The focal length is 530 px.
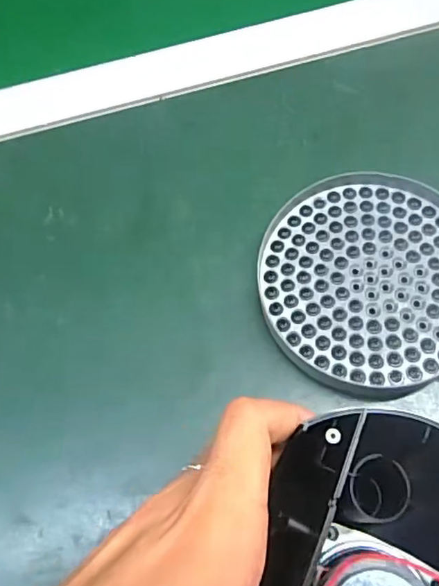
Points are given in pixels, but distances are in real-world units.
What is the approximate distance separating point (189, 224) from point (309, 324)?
9.2 cm

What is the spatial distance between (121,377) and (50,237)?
0.308ft

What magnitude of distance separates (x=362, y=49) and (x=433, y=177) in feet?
0.34

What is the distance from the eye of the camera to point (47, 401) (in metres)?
0.28

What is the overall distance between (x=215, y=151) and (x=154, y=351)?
0.12m

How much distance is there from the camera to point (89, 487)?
262 millimetres

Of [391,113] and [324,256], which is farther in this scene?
[391,113]

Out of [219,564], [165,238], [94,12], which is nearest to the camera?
[219,564]

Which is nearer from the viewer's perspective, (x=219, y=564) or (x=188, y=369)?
(x=219, y=564)

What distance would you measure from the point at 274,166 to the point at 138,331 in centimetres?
12.4

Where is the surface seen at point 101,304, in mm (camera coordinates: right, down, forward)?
(-64, 6, 296)

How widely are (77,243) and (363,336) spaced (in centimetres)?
16.7

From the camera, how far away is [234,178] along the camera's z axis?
309 mm

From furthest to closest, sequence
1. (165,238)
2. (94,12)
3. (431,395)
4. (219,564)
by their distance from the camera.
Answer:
(94,12) → (165,238) → (431,395) → (219,564)

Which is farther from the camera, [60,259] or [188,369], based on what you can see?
[60,259]

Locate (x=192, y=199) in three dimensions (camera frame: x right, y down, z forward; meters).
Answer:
(-0.015, -0.055, 0.308)

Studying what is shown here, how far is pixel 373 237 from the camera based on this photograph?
277 millimetres

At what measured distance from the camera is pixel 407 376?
249mm

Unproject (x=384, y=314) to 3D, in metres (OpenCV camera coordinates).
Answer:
(0.082, 0.010, 0.261)

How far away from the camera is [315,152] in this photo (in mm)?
315

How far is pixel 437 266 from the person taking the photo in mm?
267

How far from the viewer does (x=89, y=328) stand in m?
0.29

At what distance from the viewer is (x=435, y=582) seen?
0.680 ft
